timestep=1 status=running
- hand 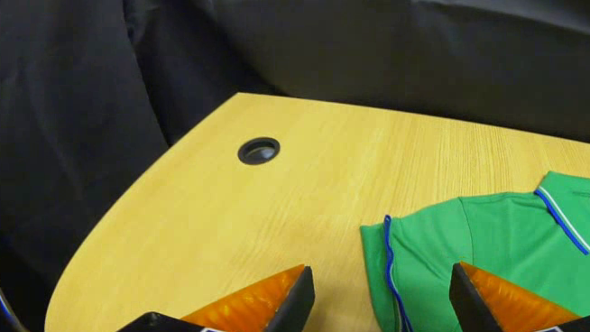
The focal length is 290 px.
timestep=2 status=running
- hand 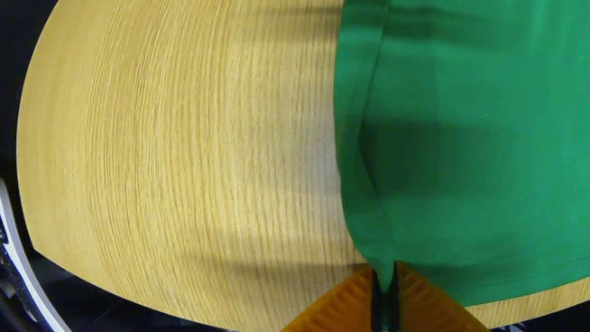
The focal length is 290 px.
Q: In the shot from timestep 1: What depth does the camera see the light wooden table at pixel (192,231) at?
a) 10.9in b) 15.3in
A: a)
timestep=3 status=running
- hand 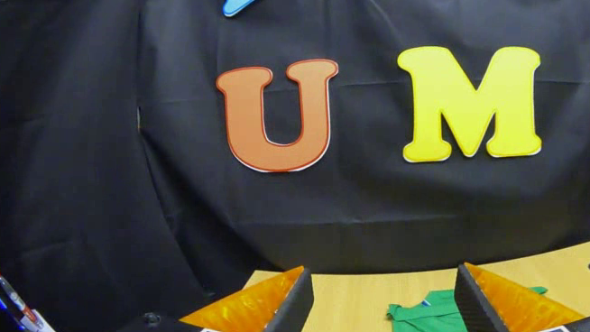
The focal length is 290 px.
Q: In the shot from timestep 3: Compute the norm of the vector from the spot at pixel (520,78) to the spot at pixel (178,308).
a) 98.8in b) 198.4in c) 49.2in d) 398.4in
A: c)
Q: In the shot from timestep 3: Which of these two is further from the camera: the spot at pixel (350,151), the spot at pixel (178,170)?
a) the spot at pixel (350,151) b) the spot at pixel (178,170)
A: b)
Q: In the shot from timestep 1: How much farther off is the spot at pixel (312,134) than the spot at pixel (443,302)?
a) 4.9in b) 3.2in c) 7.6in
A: c)
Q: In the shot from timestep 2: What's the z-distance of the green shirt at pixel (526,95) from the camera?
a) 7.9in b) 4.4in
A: b)
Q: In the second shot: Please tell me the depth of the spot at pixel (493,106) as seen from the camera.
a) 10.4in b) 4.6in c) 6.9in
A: b)
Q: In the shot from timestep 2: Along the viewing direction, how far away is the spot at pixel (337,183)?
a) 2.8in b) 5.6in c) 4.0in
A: b)
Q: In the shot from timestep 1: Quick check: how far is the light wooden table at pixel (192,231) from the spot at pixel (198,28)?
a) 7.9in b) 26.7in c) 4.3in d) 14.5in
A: d)
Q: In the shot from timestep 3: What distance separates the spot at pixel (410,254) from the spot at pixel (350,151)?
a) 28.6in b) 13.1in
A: b)
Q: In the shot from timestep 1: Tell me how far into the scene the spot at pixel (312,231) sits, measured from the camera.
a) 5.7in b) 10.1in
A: b)
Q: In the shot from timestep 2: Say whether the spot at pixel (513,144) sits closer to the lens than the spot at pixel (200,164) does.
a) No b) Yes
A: b)
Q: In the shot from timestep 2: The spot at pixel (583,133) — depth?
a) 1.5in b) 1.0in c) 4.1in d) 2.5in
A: c)
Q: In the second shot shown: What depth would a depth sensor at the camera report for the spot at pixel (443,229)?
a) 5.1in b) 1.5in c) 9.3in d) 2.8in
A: a)
